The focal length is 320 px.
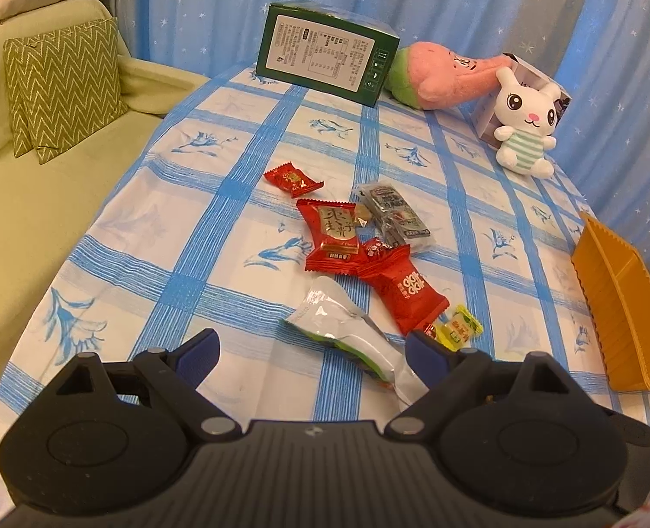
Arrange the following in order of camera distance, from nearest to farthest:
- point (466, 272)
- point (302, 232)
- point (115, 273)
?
point (115, 273), point (302, 232), point (466, 272)

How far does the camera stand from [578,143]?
0.647m

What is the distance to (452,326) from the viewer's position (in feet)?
0.777

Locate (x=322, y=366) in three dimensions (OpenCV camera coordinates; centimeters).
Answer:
(-0.2, 6.6, 20.3)

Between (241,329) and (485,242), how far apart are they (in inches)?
11.09

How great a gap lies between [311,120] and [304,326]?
0.967 ft

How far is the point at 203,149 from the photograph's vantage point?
0.301 meters

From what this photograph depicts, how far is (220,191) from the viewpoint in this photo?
27.3 cm

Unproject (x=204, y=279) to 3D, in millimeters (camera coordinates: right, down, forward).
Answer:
(-84, 11, 217)

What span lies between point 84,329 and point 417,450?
205 mm

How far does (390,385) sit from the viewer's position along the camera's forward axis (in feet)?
0.620

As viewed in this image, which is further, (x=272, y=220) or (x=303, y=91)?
(x=303, y=91)

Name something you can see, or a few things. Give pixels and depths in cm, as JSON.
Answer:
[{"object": "grey packet", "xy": [397, 217], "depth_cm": 28.4}, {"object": "blue-checked tablecloth", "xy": [218, 224], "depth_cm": 25.0}, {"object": "green box", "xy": [326, 53], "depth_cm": 42.0}, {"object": "zigzag cushion", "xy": [60, 85], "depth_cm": 57.8}, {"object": "pink plush", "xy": [443, 75], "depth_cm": 46.6}, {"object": "white bunny", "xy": [525, 129], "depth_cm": 44.1}]

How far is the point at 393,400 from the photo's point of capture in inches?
7.86

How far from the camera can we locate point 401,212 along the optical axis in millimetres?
291

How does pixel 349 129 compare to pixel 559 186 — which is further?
pixel 559 186

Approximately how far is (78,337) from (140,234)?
0.095 metres

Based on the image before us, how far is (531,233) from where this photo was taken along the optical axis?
385 mm
